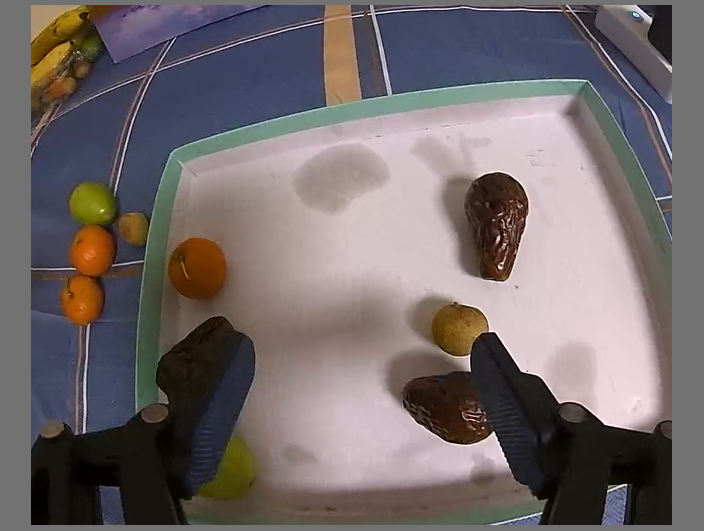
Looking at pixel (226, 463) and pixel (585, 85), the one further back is pixel (585, 85).
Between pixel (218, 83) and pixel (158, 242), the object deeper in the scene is pixel (218, 83).
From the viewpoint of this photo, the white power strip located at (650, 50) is 19.8 cm away.
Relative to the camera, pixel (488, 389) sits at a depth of 9.4 cm.
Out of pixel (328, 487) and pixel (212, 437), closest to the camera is pixel (212, 437).
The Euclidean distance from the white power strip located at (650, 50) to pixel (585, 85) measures 11.0 cm.
